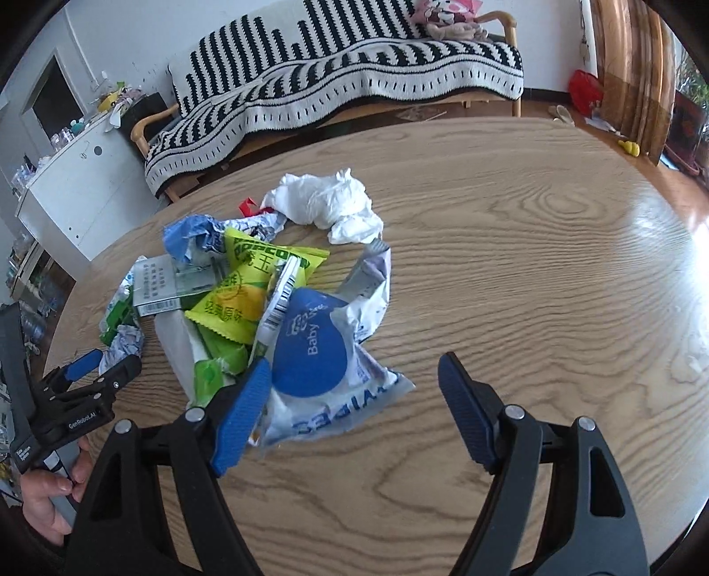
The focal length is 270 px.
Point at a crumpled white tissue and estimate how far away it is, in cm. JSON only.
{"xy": [328, 204], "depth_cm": 20.5}
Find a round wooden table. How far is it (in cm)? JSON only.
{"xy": [554, 248], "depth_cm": 16.2}
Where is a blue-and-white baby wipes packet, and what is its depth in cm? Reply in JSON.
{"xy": [319, 354], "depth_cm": 11.3}
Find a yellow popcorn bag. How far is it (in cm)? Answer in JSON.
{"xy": [252, 288], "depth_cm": 14.9}
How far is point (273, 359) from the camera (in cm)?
12.6
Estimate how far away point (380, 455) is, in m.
0.123
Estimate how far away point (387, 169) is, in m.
0.262
